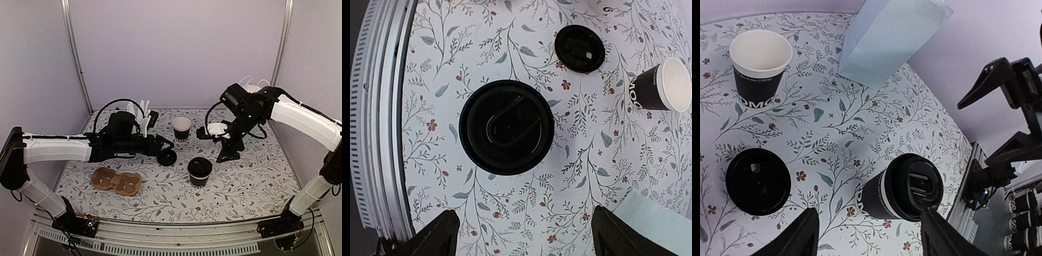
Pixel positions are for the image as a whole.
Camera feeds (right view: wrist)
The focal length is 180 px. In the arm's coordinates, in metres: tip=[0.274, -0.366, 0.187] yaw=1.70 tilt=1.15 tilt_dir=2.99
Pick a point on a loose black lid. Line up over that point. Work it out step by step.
Loose black lid: at (757, 181)
Where the gripper would land: (802, 225)
Error right in the picture ≈ -0.073 m
Error up in the picture ≈ 0.048 m
Picture right, in the arm's axes = (cos(yaw), sin(yaw)) = (cos(1.70), sin(1.70)) = (-0.129, 0.992)
Picture up, in the arm's axes = (-sin(yaw), cos(yaw)) = (-0.992, -0.129)
Move = error right × picture right + error up × picture up = -0.073 × (-0.129, 0.992) + 0.048 × (-0.992, -0.129) = (-0.038, -0.079) m
Goal = tip + move = (0.274, -0.366) + (-0.038, -0.079) = (0.236, -0.445) m
Distance to move = √((-0.038)² + (-0.079)²) = 0.088 m
Already lined up (within 0.02 m)? 0.088 ≥ 0.02, so no
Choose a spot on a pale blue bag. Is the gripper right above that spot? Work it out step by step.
Pale blue bag: at (886, 40)
Where the gripper would land: (802, 225)
Error right in the picture ≈ 0.064 m
Error up in the picture ≈ 0.318 m
Picture right, in the arm's axes = (cos(yaw), sin(yaw)) = (cos(1.70), sin(1.70)) = (-0.129, 0.992)
Picture up, in the arm's axes = (-sin(yaw), cos(yaw)) = (-0.992, -0.129)
Move = error right × picture right + error up × picture up = 0.064 × (-0.129, 0.992) + 0.318 × (-0.992, -0.129) = (-0.324, 0.022) m
Goal = tip + move = (0.274, -0.366) + (-0.324, 0.022) = (-0.050, -0.344) m
Distance to move = √((-0.324)² + 0.022²) = 0.325 m
Lined up (within 0.02 m)? 0.325 ≥ 0.02, so no
